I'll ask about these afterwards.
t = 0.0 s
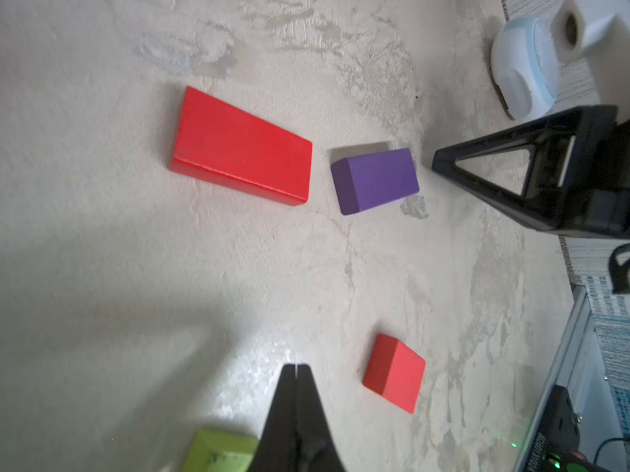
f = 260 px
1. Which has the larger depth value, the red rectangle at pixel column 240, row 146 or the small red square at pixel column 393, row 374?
The small red square
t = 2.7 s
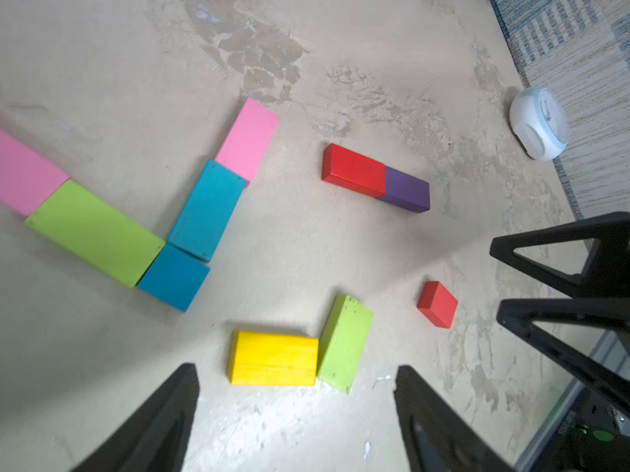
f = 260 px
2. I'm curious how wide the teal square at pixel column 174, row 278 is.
3.0 cm
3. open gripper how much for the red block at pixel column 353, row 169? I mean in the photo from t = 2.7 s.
3.2 cm
